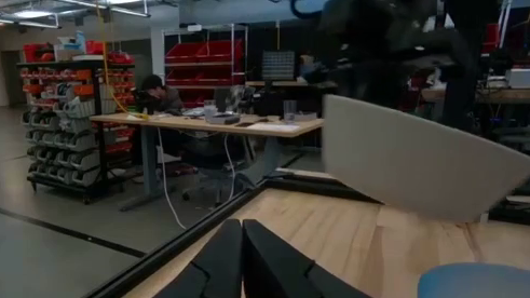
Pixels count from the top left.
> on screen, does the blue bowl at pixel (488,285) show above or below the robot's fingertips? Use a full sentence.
The blue bowl at pixel (488,285) appears below the robot's fingertips in the photo.
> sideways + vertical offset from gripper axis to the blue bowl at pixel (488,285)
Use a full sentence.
The sideways and vertical offset from the gripper's axis to the blue bowl at pixel (488,285) is 270 mm to the right and 169 mm down.
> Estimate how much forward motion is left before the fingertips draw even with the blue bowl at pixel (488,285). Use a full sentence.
Along where the gripper points, the separation between its tips and the blue bowl at pixel (488,285) is 201 mm.
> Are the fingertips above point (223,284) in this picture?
Yes.
